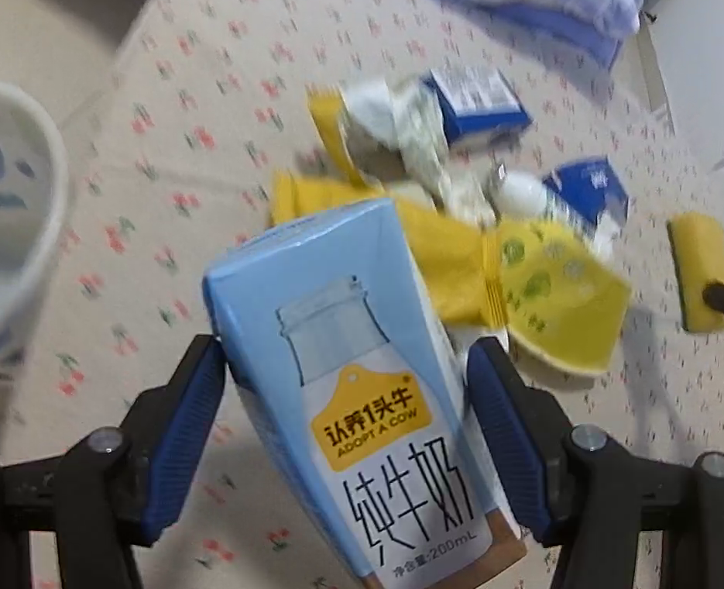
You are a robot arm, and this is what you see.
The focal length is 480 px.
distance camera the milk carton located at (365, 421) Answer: 10.1 centimeters
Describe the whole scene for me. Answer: A gripper with dark fingers and blue pads is around a light blue milk carton above a pale cloth with a small red floral print. Behind it is a pile of yellow, white and blue packaging. Part of a white container shows at the left edge, and a yellow sponge-like block is at the right.
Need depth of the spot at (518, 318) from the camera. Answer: 27.9 centimeters
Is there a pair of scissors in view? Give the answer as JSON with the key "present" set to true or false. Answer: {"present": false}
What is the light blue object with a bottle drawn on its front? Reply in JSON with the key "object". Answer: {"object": "milk carton"}
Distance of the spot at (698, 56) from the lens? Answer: 124.4 centimeters
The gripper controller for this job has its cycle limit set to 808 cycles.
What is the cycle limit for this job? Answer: 808 cycles
